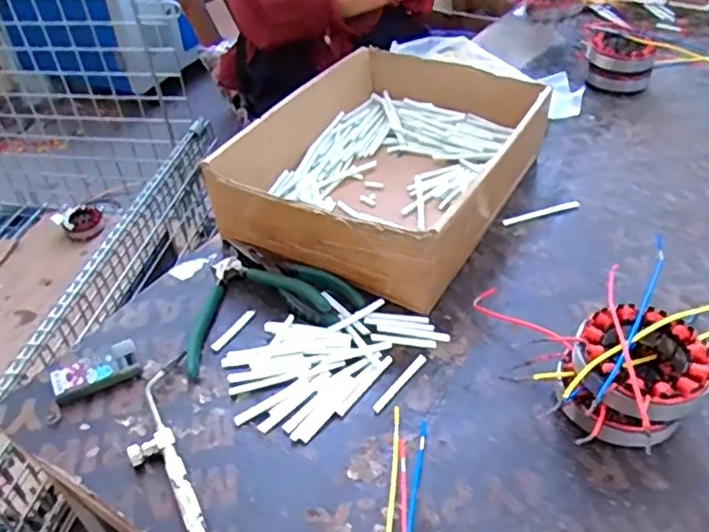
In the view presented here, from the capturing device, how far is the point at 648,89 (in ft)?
2.782

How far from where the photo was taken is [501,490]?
0.416 metres

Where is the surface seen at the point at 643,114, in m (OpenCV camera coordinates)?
(0.372, -0.195, 0.796)

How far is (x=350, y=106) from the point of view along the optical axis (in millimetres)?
751

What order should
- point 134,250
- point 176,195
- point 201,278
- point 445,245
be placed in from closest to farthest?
point 445,245 < point 201,278 < point 134,250 < point 176,195

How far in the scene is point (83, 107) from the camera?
4.292ft

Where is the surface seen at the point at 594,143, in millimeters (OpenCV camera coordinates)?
(290, -149, 748)

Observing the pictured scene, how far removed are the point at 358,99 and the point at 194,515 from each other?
1.721 ft

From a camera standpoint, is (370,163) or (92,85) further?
(92,85)

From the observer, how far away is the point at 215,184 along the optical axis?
1.825ft

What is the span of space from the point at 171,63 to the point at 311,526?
1.062m

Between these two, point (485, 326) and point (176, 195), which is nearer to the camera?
point (485, 326)

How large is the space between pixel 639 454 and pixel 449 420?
0.132 m

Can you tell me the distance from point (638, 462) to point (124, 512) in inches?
13.78

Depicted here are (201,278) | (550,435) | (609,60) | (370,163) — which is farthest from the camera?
(609,60)

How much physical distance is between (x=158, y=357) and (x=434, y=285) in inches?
9.37

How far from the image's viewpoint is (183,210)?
1.174 metres

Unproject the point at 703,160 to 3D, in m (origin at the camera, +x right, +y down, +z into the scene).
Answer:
(0.401, -0.121, 0.711)

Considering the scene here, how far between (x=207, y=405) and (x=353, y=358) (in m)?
0.119

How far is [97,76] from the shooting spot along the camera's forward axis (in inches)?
47.97

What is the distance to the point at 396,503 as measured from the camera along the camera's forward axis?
396mm

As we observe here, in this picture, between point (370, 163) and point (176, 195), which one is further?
point (176, 195)

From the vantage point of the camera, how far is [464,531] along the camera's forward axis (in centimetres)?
39.6
